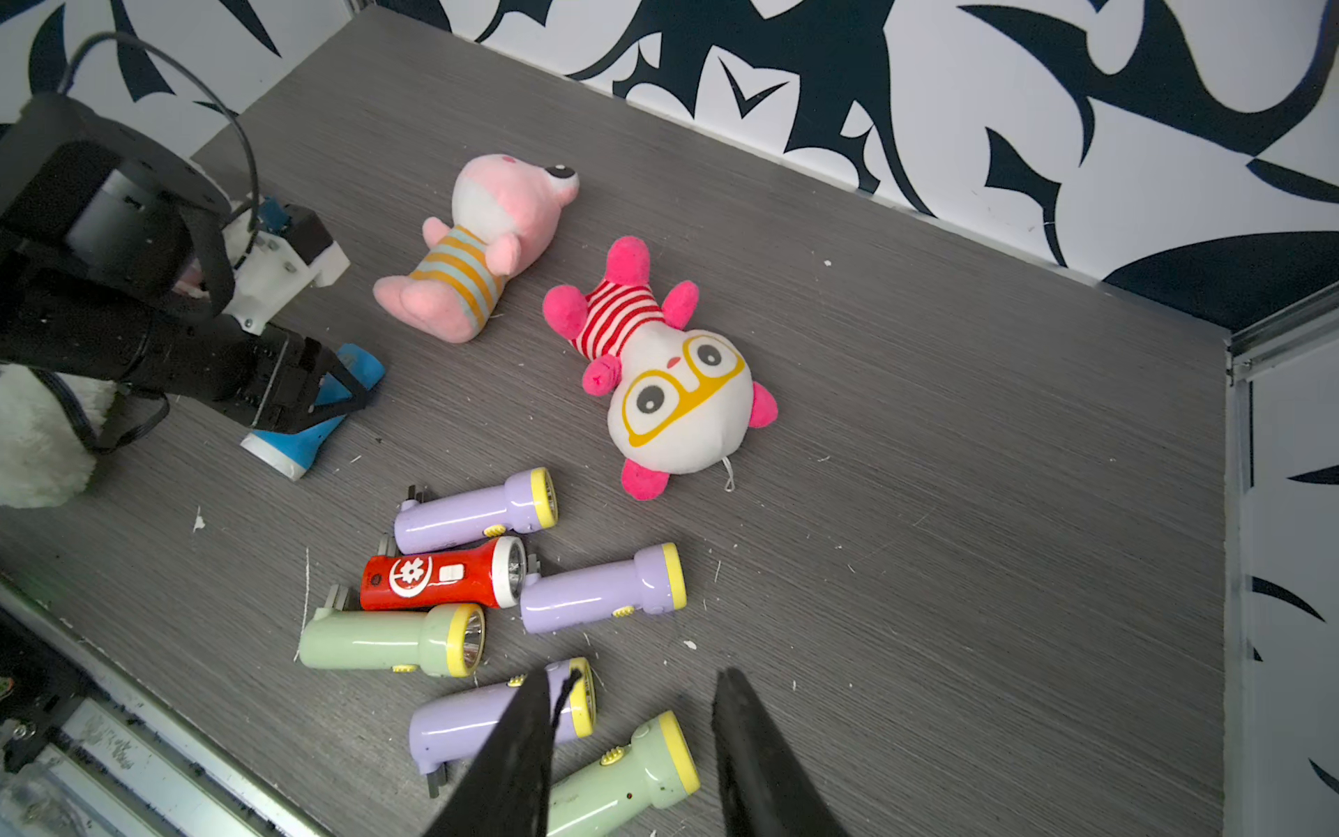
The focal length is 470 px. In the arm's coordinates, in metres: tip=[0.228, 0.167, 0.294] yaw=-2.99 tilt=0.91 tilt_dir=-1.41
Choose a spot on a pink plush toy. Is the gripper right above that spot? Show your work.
Pink plush toy: pixel (509, 196)
Spot straight below the gripper: (652, 670)
Error right in the image ≈ -0.124 m
Error up in the image ≈ 0.346 m
Image right, in the arm's axes = (cos(yaw), sin(yaw)) = (cos(-2.99), sin(-2.99)) = (-0.989, -0.151)
Image up, in the arm's axes = (-sin(yaw), cos(yaw)) = (0.151, -0.989)
Move = error right × image right + error up × image up = -0.124 × (-0.989, -0.151) + 0.346 × (0.151, -0.989) = (0.175, -0.323) m
New position = tip + move = (0.228, 0.167) + (0.175, -0.323) = (0.403, -0.156) m
Distance to move = √(0.175² + (-0.323)²) = 0.367 m
Lined up (within 0.02 m)? 0.367 ≥ 0.02, so no
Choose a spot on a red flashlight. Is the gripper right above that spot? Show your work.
Red flashlight: pixel (481, 573)
Spot straight below the gripper: (652, 670)
Error right in the image ≈ -0.123 m
Error up in the image ≈ 0.057 m
Image right, in the arm's axes = (cos(yaw), sin(yaw)) = (cos(-2.99), sin(-2.99)) = (-0.989, -0.151)
Image up, in the arm's axes = (-sin(yaw), cos(yaw)) = (0.151, -0.989)
Move = error right × image right + error up × image up = -0.123 × (-0.989, -0.151) + 0.057 × (0.151, -0.989) = (0.130, -0.038) m
New position = tip + move = (0.228, 0.167) + (0.130, -0.038) = (0.358, 0.129) m
Distance to move = √(0.130² + (-0.038)²) = 0.135 m
Lined up (within 0.02 m)? 0.135 ≥ 0.02, so no
